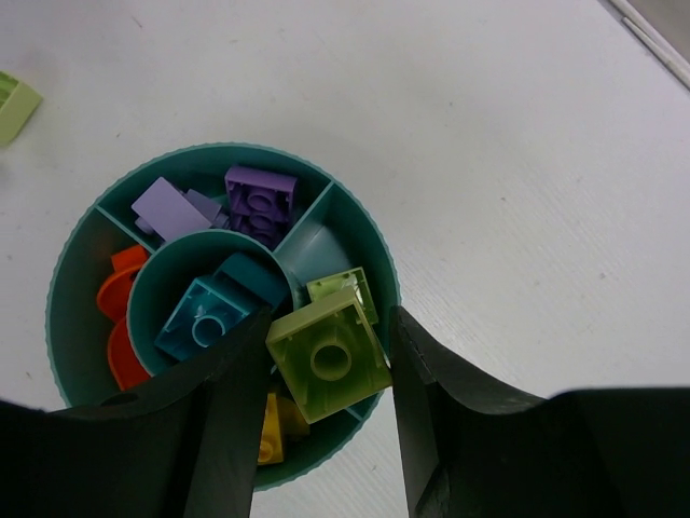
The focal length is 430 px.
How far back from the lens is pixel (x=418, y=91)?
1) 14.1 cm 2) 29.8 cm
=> 2
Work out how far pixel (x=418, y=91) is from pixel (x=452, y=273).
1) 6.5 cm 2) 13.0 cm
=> 2
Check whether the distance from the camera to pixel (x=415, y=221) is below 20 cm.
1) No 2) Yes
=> 1
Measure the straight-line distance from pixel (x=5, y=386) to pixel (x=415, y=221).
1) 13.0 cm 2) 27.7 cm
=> 2
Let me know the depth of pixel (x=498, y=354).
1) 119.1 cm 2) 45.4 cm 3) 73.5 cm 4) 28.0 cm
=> 4
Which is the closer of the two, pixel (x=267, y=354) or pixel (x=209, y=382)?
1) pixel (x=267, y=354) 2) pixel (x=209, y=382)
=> 2
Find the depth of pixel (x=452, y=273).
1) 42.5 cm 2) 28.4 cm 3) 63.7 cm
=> 2
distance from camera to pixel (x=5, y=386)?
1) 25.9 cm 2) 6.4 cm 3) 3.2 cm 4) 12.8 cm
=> 1
